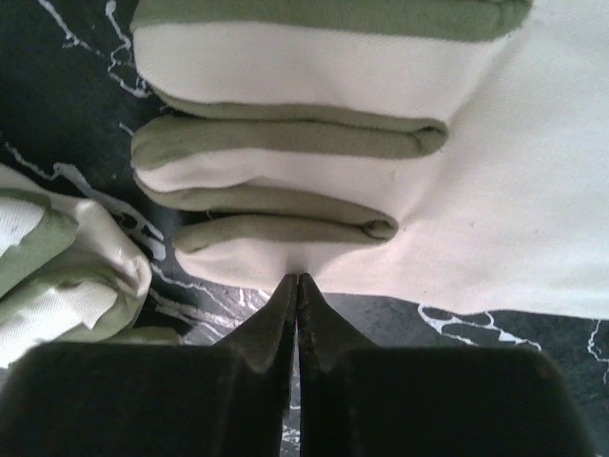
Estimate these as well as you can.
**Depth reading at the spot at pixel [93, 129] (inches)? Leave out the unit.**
4.9

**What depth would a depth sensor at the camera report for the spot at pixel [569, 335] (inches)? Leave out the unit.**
6.6

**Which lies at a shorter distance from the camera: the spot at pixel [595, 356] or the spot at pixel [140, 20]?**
spot at pixel [140, 20]

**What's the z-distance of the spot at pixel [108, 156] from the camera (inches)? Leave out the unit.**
5.1

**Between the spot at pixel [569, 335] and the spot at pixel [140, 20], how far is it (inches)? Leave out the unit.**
8.0

